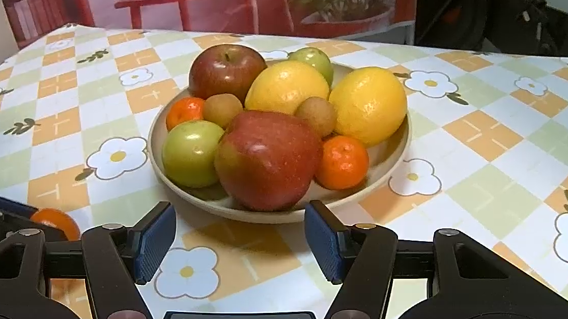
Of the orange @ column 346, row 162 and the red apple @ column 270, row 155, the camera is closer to the red apple.
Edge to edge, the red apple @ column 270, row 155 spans 5.4 centimetres.
